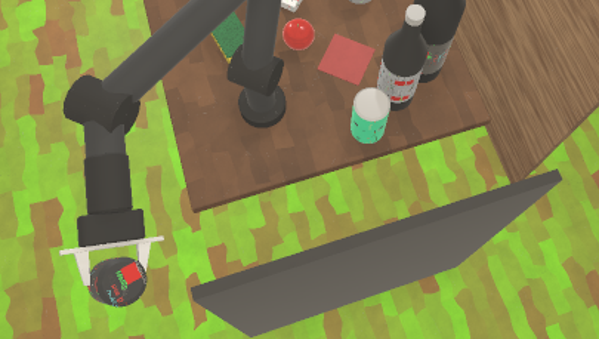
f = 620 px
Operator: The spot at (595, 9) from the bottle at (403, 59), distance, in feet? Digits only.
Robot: 1.6
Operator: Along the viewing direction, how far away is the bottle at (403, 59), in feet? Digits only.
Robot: 3.3
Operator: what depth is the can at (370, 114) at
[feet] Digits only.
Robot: 3.5
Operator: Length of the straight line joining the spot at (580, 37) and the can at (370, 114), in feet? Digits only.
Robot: 1.8
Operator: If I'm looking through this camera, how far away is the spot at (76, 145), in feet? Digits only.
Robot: 6.5
